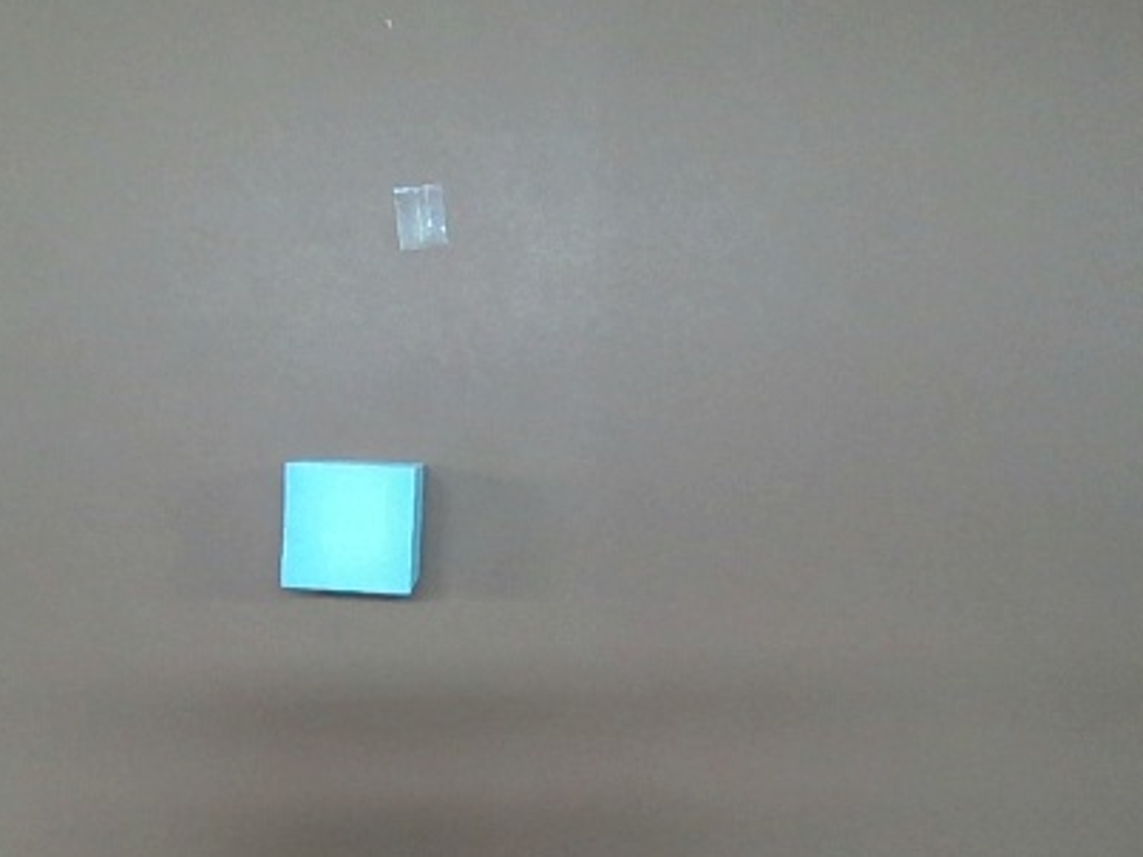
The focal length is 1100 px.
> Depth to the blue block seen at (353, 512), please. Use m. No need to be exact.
0.52 metres
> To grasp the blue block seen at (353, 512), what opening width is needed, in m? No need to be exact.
0.06 metres
